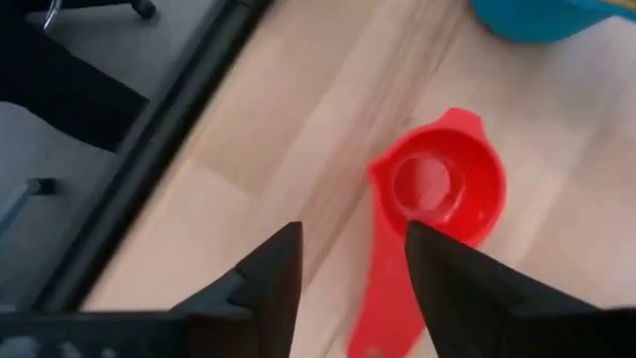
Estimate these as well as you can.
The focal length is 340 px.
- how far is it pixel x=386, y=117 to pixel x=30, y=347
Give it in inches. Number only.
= 6.6
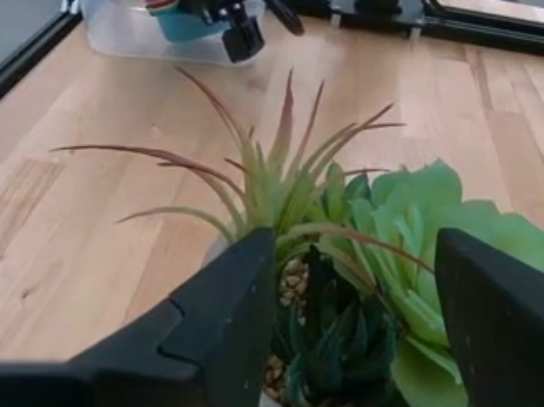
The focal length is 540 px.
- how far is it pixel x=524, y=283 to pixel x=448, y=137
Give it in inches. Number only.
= 18.8
